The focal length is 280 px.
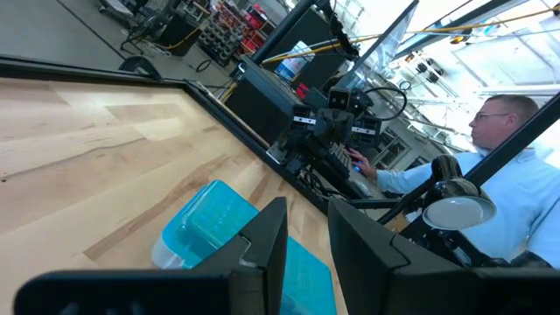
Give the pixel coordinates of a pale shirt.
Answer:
(516, 197)

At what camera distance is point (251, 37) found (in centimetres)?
370.5

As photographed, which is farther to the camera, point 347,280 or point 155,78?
point 155,78

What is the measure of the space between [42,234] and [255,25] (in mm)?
3898

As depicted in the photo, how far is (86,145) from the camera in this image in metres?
0.333

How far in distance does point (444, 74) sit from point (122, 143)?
462.7 centimetres

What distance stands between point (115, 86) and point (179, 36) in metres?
3.215

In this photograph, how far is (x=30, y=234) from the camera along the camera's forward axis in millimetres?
215

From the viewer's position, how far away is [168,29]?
10.478 feet

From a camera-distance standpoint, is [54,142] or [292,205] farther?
[292,205]

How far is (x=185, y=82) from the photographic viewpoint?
0.777 metres

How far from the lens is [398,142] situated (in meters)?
4.060

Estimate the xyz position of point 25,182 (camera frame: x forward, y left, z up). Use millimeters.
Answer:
(245, 224, -19)

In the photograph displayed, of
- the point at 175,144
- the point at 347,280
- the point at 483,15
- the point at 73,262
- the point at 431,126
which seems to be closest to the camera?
the point at 347,280

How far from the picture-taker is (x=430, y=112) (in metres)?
4.199

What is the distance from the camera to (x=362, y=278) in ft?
0.239

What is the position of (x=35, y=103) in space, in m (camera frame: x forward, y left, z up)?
(0.333, 0.294, 0.068)

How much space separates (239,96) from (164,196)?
85.2 centimetres
